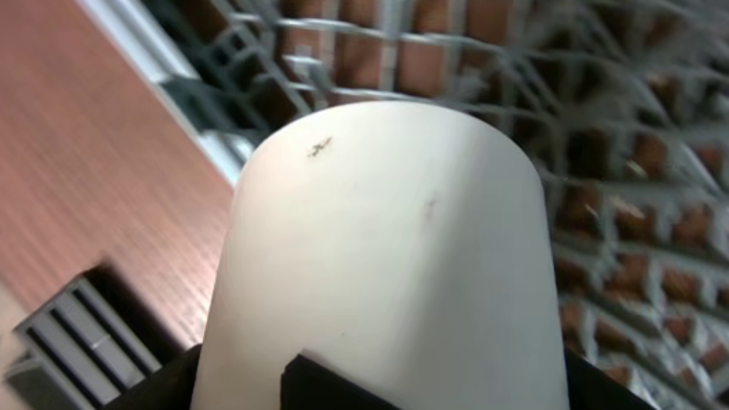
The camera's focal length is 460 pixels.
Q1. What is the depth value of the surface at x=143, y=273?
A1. 30.8 centimetres

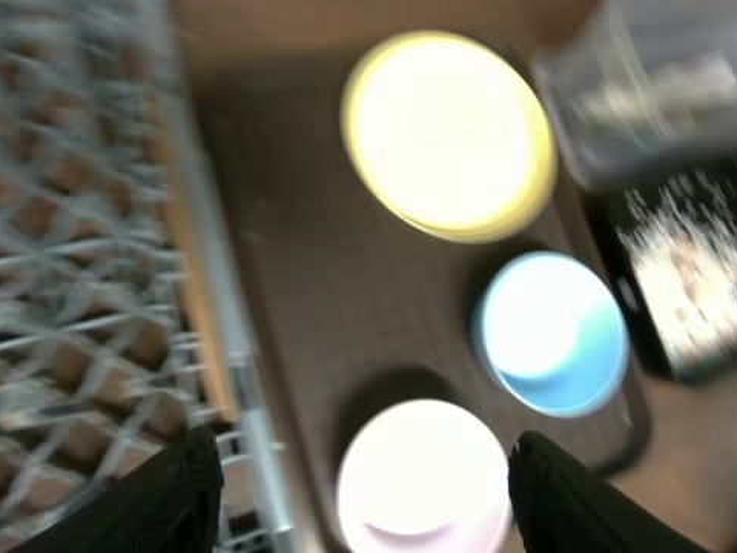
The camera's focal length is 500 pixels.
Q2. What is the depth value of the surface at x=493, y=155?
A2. 44.6 centimetres

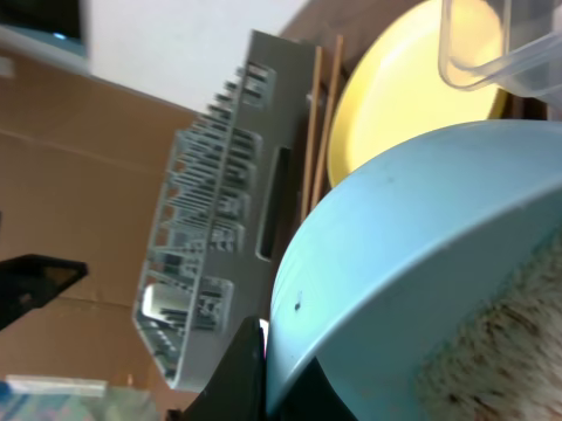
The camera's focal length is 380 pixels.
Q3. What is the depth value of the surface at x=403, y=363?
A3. 13.4 centimetres

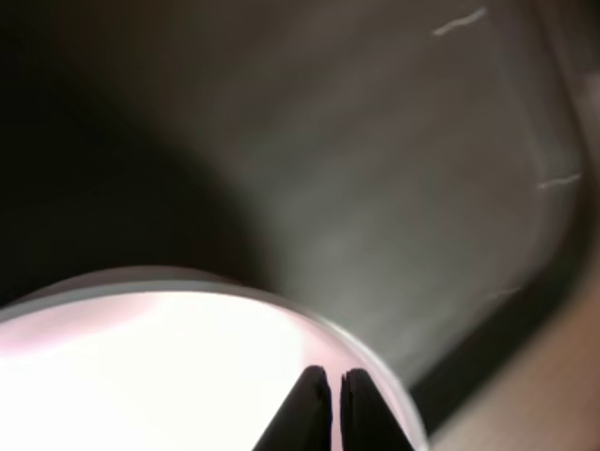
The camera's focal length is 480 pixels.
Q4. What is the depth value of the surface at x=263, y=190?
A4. 13.2 centimetres

